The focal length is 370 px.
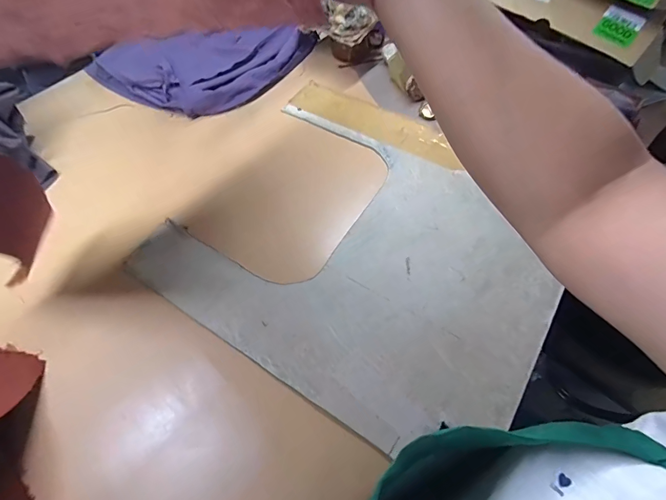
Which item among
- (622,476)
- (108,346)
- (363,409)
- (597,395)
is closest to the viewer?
(622,476)

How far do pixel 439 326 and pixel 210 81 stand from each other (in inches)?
23.93

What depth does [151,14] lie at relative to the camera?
0.546 ft

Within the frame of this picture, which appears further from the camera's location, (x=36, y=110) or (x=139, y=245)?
(x=36, y=110)

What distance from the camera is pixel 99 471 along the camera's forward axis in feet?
1.29

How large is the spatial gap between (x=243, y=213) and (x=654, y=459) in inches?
19.90

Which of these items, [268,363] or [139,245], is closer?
[268,363]

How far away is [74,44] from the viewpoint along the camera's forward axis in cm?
15.1

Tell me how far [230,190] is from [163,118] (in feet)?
0.75

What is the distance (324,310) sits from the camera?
0.47 metres

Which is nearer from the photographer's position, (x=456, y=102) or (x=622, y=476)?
(x=622, y=476)

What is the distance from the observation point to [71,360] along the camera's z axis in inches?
18.11

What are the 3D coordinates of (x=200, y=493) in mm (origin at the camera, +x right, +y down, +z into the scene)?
(-139, 254, 391)

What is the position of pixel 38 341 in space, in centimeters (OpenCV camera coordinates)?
(-38.0, 11.8, 48.0)

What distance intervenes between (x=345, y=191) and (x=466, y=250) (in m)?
0.20

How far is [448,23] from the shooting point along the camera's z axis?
0.765 ft

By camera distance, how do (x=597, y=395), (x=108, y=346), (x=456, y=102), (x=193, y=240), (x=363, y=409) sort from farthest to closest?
(x=597, y=395)
(x=193, y=240)
(x=108, y=346)
(x=363, y=409)
(x=456, y=102)

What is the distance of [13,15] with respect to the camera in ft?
0.47

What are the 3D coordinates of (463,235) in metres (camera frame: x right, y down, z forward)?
(0.178, -0.019, 0.511)

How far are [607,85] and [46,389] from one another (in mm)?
841

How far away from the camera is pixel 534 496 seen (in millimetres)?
211

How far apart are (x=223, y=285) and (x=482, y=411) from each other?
347 millimetres

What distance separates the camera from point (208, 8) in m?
0.18
